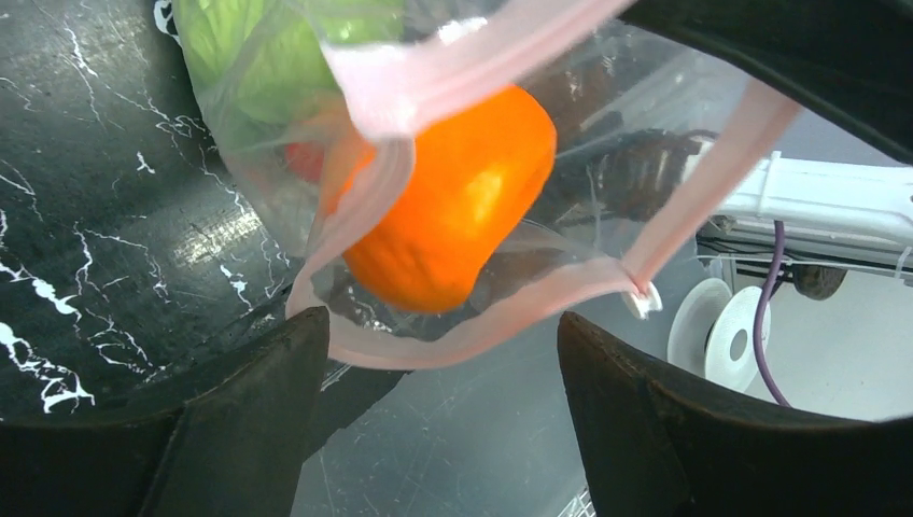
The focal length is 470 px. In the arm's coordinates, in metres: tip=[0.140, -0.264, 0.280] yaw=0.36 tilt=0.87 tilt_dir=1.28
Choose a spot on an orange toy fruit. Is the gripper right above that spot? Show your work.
Orange toy fruit: at (417, 261)
Where the gripper would land: (245, 224)
Offset right in the picture ≈ -0.017 m, after correcting for the viewing angle (in raw pixels, the point is right of the landing spot)
Offset up in the picture ≈ 0.023 m, after correcting for the viewing angle (in raw pixels, the point is below the landing spot)
Picture right, in the arm's axes = (cos(yaw), sin(yaw)) = (cos(0.36), sin(0.36)) = (0.936, 0.352)
Picture up, in the arm's axes = (-sin(yaw), cos(yaw)) = (-0.352, 0.936)
Move = offset right * picture right + offset up * picture up = -0.017 * (0.936, 0.352) + 0.023 * (-0.352, 0.936) = (-0.024, 0.016) m
New position = tip + move = (0.140, -0.264) + (-0.024, 0.016) = (0.116, -0.248) m
Length of the move = sqrt((-0.024)^2 + 0.016^2) = 0.029 m
Lined up (within 0.02 m)? 0.029 >= 0.02, so no
